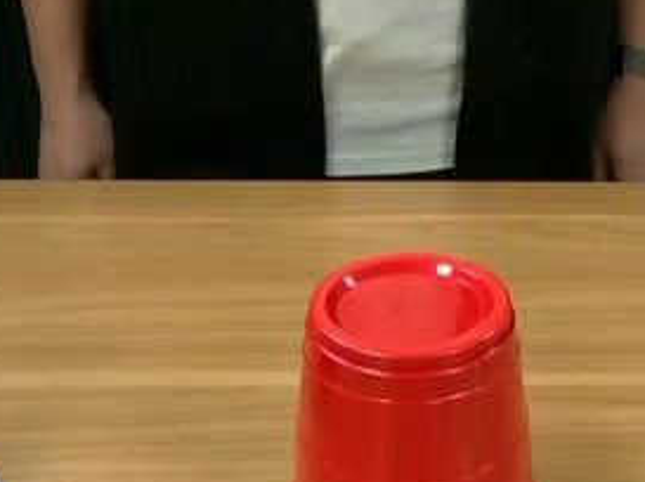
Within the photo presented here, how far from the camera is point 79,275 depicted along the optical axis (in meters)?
0.549

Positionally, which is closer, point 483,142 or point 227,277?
point 227,277

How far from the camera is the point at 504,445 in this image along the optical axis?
27.1cm

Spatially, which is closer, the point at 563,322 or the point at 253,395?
the point at 253,395

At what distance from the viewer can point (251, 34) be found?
646 millimetres

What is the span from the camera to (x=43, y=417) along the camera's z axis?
430 millimetres

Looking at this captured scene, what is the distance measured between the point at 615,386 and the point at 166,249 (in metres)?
0.281

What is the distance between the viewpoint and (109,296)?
52.4 centimetres

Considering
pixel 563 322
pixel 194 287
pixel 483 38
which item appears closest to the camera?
pixel 563 322

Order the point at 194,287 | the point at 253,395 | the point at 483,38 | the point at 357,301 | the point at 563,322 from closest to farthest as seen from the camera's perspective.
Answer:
1. the point at 357,301
2. the point at 253,395
3. the point at 563,322
4. the point at 194,287
5. the point at 483,38

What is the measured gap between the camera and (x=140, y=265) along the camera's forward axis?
553 mm

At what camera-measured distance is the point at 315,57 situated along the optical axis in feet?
2.144

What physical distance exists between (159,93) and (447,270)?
0.425 metres

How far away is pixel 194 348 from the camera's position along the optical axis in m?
0.471

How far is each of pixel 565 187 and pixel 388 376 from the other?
0.397 metres

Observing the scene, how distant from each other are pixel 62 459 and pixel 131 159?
343 mm

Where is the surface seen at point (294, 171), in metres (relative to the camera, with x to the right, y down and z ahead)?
(-0.020, -0.053, 0.695)

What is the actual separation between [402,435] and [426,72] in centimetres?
44.3

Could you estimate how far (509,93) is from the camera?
66.6cm

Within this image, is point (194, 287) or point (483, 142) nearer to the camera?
point (194, 287)

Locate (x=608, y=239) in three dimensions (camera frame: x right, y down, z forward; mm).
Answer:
(175, -1, 548)

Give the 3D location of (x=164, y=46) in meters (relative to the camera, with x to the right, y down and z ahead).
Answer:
(-0.109, -0.138, 0.656)

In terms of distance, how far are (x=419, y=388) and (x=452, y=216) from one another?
1.125 feet
